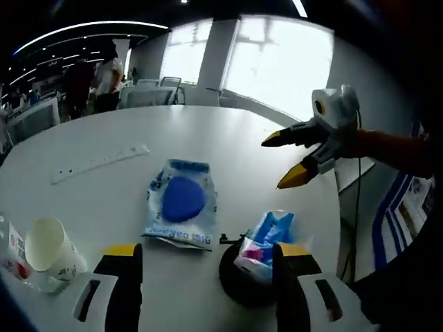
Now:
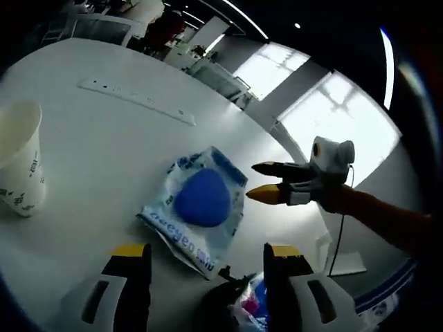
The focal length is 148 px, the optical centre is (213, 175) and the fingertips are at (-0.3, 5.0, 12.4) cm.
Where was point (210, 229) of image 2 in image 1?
[196, 217]
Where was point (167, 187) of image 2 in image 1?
[152, 208]
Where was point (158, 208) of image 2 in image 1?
[153, 224]
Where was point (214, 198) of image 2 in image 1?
[188, 194]
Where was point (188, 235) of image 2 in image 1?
[181, 229]
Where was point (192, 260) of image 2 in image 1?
[190, 243]
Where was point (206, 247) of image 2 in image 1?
[199, 230]
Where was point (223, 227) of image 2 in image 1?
[205, 210]
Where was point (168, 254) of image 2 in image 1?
[176, 249]
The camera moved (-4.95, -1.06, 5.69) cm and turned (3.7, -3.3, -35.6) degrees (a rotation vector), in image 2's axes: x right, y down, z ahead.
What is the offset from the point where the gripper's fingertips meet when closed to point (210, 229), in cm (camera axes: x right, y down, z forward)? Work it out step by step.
Same point in image 1: (196, 217)
Lens distortion: small
Without the rotation = (196, 217) rotated by (-3.7, 3.3, 35.6) degrees = (180, 211)
Disparity in x = 180 - 210 = -30 px
Pixels from centre = 180 - 213 = -33 px
Depth = (focal length * move right - pixels from centre * move ahead) / disparity = (148 * (-4.95) - (-33) * 5.69) / (-30) = (-732.6 - (-187.77)) / (-30) = -544.83 / (-30) = 18.2 cm
Right of the camera: about -0.5 cm
Down from the camera: about 7.0 cm
From the fingertips = (right, down, depth) - fingertips = (-0.5, 7.0, 18.2) - (-0.3, 5.0, 12.4) = (-0.2, 2.0, 5.8) cm
If I closed now, would that point be between the fingertips? no
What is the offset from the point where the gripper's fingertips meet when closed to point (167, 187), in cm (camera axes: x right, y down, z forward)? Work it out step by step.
Same point in image 1: (152, 208)
Lens distortion: too large to triangulate
Estimated depth: about 17.1 cm
Right of the camera: about -5.6 cm
Down from the camera: about 1.3 cm
From the fingertips = (right, down, depth) - fingertips = (-5.6, 1.3, 17.1) - (-0.3, 5.0, 12.4) = (-5.3, -3.7, 4.7) cm
If I closed now, would that point be between the fingertips? no
